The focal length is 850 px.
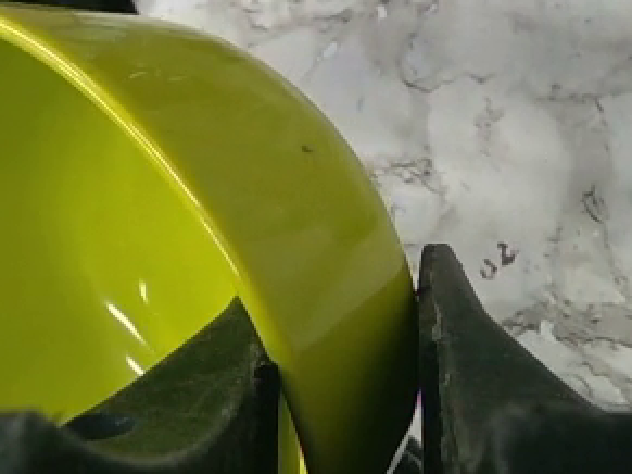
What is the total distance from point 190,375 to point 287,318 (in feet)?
0.040

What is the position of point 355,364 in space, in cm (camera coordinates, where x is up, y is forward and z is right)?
(-1.6, 10.8, 0.5)

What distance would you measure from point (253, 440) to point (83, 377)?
0.120 meters

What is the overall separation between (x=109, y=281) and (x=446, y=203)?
0.199 metres

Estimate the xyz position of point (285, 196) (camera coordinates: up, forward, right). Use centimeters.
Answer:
(0.5, 10.5, -0.4)

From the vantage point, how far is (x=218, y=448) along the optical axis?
6.5 cm

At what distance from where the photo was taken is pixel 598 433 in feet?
0.110

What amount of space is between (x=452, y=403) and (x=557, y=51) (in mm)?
254

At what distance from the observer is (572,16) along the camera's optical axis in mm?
300

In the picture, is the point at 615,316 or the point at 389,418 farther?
the point at 615,316

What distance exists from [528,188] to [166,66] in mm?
234

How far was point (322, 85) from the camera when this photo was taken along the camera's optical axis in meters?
0.429

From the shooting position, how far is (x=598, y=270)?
0.970 feet

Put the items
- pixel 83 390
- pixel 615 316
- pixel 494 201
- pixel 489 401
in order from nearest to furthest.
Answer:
pixel 489 401 → pixel 83 390 → pixel 615 316 → pixel 494 201

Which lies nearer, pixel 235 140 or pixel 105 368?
pixel 235 140

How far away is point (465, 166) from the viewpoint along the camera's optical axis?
1.141 ft

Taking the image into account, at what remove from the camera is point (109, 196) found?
0.175 meters

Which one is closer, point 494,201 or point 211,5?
point 494,201

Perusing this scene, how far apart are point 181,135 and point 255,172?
1.0 centimetres

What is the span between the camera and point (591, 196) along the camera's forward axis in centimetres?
29.6

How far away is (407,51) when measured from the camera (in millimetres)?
376

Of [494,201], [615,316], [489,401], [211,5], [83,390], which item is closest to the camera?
[489,401]

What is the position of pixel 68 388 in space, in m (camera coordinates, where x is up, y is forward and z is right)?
(-0.030, 0.184, -0.050)
